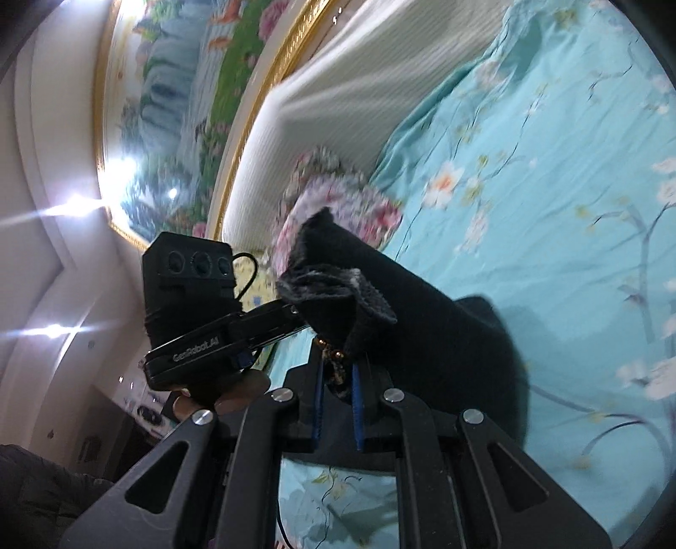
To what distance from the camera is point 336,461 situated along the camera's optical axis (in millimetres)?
246

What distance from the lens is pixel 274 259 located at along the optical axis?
75.2 centimetres

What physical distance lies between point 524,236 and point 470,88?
1.106 ft

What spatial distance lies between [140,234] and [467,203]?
1889mm

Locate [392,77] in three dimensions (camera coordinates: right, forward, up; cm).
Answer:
(11.2, 39.1, 39.6)

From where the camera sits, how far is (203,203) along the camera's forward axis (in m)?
1.057

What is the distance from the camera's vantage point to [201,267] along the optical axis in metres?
0.184

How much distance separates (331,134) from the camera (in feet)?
1.642

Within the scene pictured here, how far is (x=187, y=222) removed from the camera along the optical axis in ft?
3.867

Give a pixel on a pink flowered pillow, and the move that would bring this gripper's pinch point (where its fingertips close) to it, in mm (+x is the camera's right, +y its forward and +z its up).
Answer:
(338,199), offset (4, 417, 208)

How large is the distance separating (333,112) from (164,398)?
3.136m

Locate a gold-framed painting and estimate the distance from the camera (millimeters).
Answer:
(178, 106), 701 millimeters

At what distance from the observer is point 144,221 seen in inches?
50.74

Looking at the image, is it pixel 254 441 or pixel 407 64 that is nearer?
pixel 254 441

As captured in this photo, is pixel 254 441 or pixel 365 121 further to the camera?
pixel 365 121

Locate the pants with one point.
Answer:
[380,304]

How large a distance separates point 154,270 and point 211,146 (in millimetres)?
917

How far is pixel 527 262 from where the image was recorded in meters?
0.170

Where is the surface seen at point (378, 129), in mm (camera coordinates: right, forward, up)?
(88, 472, 310)

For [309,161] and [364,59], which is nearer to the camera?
[364,59]
